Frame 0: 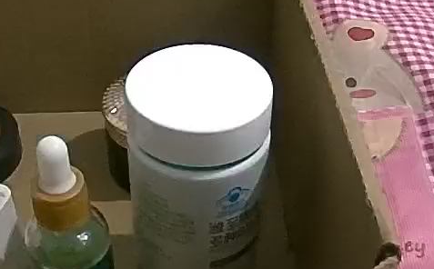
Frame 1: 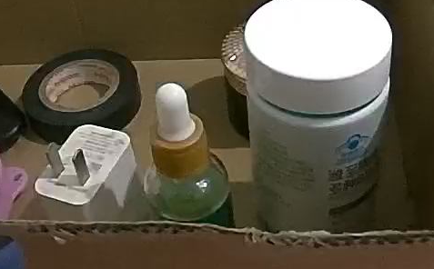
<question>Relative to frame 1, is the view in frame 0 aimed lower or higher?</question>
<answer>Higher</answer>
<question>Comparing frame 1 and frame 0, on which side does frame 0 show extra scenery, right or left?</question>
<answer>Right</answer>
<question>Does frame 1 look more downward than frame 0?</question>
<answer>Yes</answer>
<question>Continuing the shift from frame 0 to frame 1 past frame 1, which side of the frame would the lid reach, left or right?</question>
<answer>Right</answer>
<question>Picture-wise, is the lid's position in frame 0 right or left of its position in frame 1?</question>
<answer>Left</answer>
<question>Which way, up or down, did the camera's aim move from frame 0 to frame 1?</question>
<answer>Down</answer>
